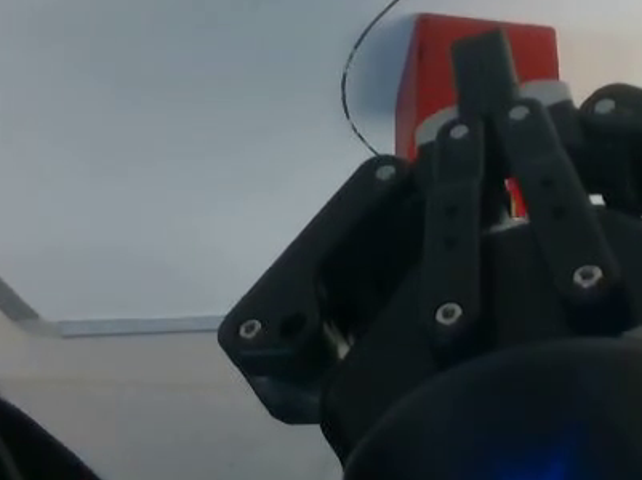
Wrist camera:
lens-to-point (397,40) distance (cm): 34.6
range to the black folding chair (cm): not in frame
